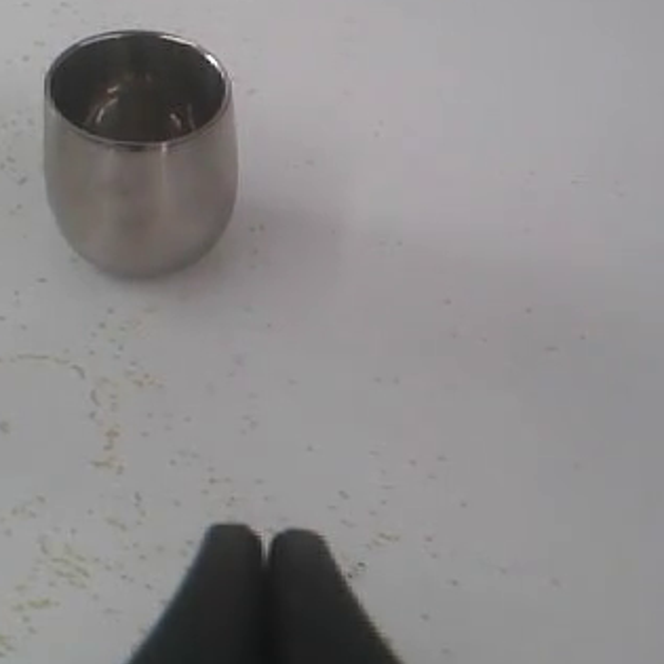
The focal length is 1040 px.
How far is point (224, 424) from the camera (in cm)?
37.2
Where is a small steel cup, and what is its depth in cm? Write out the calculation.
Location: (138, 114)
Opposite edges: (141, 32), (141, 277)
Apparent span = 277 − 32 = 245 px
Physical span ≈ 9.2 cm
Distance from the camera = focal length × physical span / apparent span = 1040 × 9.2 / 245 = 39.1 cm
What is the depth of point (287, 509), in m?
0.352
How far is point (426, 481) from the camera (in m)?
0.361
